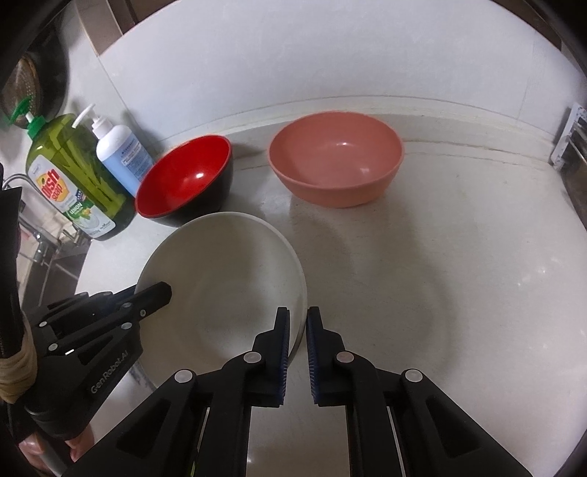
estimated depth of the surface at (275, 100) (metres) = 0.230
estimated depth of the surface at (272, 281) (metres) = 0.163
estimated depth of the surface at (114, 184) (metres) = 0.238
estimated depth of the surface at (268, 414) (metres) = 0.140
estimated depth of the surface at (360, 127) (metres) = 0.215
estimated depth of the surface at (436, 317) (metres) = 0.152
